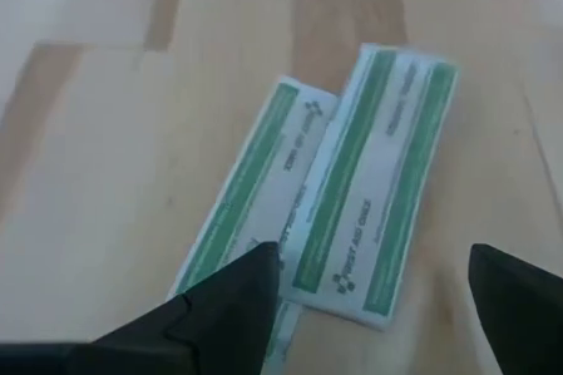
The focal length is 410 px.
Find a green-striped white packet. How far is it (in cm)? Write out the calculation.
Pixel: (349, 233)
Edges: (311, 166), (420, 196)
Apparent size = sqrt((420 - 311)^2 + (196 - 166)^2) = 113 px
True size ≈ 3.5 cm
Depth = focal length * true size / apparent size = 410 * 3.5 / 113 = 12.7 cm
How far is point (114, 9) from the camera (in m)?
0.15
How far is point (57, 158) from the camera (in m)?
0.12
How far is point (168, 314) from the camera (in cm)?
6.7
